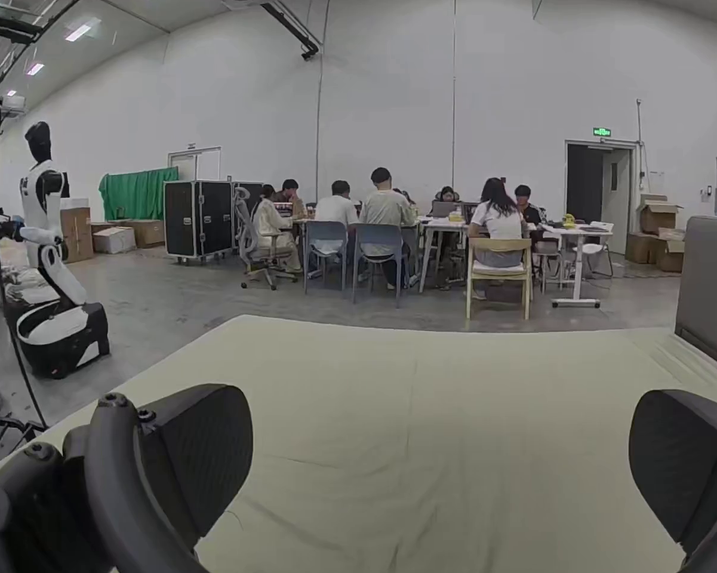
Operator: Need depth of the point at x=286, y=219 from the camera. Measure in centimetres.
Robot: 409.3 cm.
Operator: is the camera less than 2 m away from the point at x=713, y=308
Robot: Yes.
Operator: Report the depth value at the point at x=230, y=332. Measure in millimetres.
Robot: 1454 mm.
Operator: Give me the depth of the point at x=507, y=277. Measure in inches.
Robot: 106.7 in.
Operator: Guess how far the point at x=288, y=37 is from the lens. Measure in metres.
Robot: 5.772 m.
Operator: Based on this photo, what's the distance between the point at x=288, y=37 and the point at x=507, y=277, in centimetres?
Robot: 656.2 cm.
